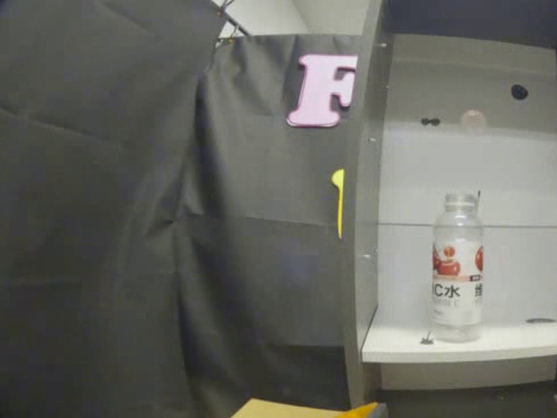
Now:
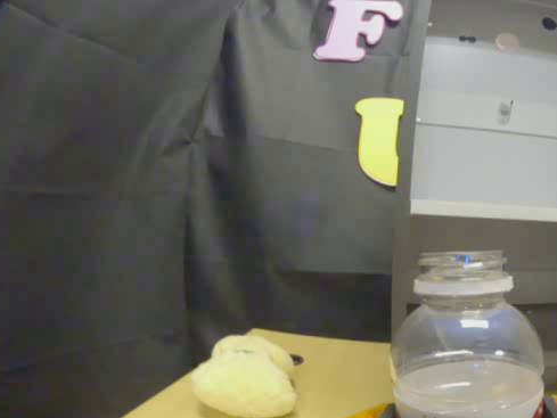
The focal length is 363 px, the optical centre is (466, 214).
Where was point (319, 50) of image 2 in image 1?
[292, 116]
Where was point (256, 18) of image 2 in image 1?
[227, 80]
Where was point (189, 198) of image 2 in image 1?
[178, 275]
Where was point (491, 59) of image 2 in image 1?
[456, 144]
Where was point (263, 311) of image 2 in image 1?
[259, 378]
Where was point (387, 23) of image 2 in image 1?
[357, 83]
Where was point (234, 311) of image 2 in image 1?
[232, 376]
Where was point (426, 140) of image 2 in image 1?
[390, 243]
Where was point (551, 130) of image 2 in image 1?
[522, 218]
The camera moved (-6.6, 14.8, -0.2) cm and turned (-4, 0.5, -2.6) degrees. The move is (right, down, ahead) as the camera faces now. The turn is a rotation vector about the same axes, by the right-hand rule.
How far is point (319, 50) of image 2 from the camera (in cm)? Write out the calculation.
Match in image 1: (292, 116)
Lens distortion: too large to triangulate
Estimated depth ≈ 99.5 cm
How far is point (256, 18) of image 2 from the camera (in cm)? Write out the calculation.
Match in image 1: (227, 80)
Lens distortion: too large to triangulate
Estimated depth ≈ 90.8 cm
